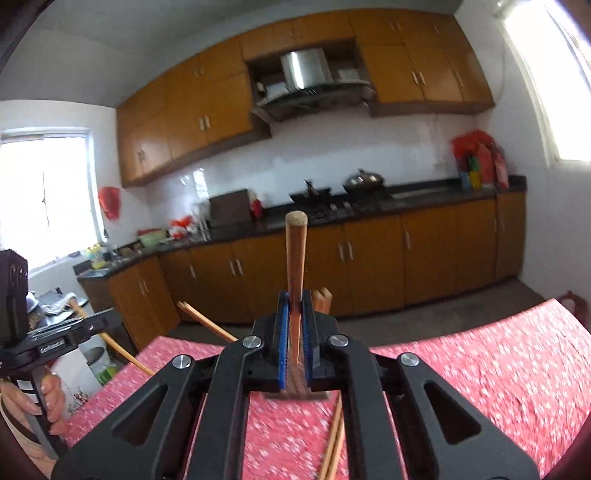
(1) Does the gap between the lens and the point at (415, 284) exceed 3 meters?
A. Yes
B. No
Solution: B
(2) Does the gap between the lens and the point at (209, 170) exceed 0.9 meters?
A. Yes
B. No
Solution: A
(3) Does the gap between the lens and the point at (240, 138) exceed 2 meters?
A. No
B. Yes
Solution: A
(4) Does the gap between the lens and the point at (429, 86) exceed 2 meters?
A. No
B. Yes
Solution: A
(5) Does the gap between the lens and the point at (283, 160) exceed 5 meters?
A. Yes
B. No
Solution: B
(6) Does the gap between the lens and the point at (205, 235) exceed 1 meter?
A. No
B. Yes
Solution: B
